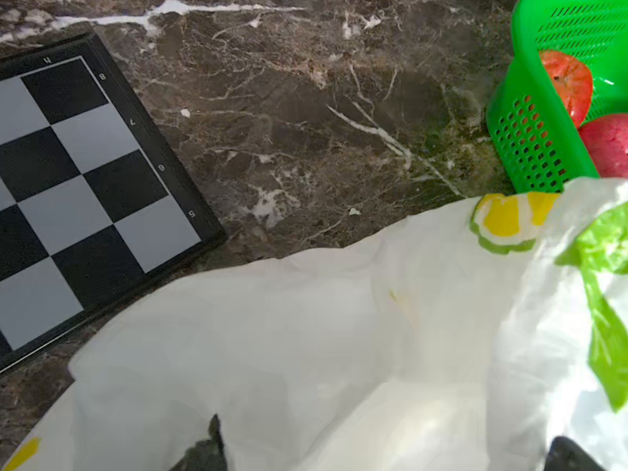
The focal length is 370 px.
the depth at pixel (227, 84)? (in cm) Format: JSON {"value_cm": 29}
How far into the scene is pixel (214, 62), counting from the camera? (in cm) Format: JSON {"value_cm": 30}
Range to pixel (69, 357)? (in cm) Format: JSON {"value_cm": 23}
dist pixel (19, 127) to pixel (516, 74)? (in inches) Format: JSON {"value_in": 12}
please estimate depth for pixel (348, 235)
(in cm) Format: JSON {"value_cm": 28}
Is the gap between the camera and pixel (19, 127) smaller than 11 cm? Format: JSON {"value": false}
